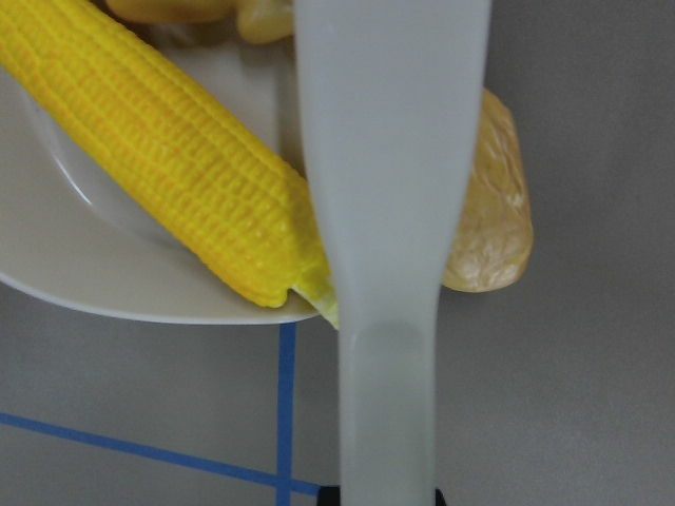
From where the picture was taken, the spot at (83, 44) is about 187 mm away.
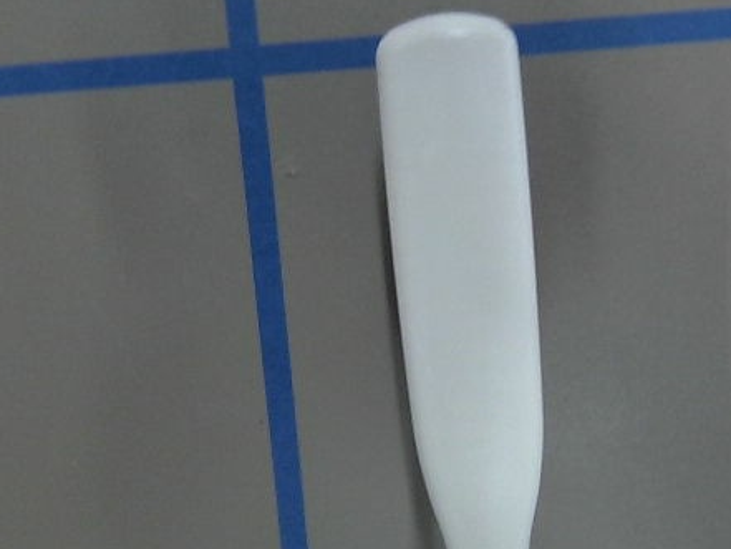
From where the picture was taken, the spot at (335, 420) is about 274 mm away.
